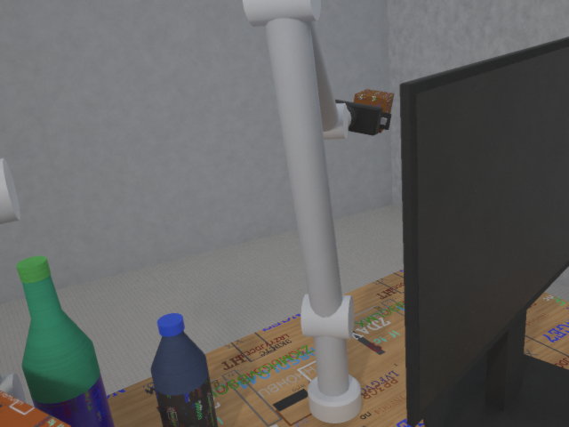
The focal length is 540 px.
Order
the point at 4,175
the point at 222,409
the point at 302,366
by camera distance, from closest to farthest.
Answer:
the point at 4,175 < the point at 222,409 < the point at 302,366

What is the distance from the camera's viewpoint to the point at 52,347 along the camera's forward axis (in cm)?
57.1

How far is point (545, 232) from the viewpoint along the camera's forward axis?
2.154 ft

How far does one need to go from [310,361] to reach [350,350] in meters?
0.07

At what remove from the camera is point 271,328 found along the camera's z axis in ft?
3.13

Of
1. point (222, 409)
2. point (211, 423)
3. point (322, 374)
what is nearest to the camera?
point (211, 423)

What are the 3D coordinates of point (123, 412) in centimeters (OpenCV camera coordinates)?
(-23.5, 28.9, 78.4)

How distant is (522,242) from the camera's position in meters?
0.61

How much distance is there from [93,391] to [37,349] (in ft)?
0.27

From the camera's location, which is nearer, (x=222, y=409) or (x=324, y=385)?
(x=324, y=385)

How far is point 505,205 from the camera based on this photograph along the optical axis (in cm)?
55.3

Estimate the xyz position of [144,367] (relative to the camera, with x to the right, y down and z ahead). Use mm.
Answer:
(-639, 703, 2453)

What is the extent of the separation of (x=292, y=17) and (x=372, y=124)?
494 millimetres

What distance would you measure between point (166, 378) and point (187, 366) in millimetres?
26

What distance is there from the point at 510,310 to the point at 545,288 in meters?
0.11

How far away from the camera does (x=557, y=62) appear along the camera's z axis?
1.919 feet

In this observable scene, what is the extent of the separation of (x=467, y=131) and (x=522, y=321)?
0.34 m

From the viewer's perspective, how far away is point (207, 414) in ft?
2.13

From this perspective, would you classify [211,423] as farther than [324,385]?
No

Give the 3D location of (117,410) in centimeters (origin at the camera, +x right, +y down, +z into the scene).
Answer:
(-24.4, 28.9, 78.8)

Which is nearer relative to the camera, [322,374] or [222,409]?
[322,374]

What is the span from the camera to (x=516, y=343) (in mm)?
686

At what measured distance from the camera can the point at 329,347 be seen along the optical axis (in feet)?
2.27
